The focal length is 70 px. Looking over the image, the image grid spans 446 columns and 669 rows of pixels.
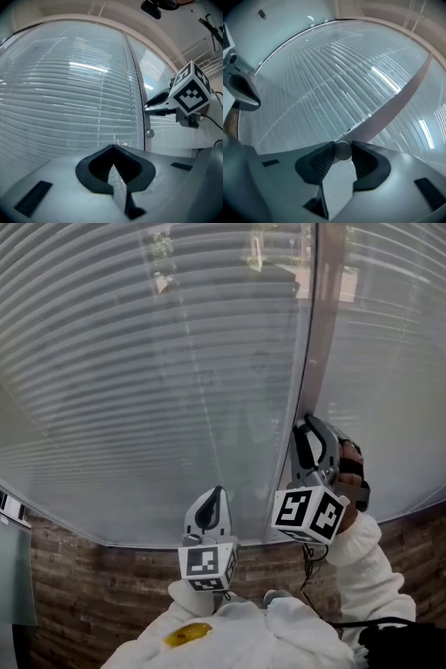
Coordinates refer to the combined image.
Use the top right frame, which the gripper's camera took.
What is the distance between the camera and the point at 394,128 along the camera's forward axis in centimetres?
10.7

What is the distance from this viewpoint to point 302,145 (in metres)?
0.152

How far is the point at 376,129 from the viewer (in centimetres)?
10.3

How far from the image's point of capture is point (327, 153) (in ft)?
0.284

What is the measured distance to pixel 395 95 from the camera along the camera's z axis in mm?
108

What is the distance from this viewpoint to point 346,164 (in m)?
0.111

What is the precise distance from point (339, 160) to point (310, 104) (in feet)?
0.491

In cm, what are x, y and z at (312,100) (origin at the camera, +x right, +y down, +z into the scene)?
(-6.2, -3.0, 17.8)

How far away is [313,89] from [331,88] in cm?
5.6

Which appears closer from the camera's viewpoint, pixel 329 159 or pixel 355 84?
pixel 329 159

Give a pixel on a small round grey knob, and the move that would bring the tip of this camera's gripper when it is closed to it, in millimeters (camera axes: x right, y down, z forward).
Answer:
[343, 150], offset (8, 17, -3)

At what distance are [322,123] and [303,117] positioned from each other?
2.28 inches

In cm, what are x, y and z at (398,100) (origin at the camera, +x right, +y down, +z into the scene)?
(13.7, -2.3, 10.4)

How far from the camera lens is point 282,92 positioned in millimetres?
223

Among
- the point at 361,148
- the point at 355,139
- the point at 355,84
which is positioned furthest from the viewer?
the point at 355,84

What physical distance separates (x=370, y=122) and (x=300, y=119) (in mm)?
168

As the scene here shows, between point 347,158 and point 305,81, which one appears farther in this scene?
point 305,81

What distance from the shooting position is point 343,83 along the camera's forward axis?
0.168 metres
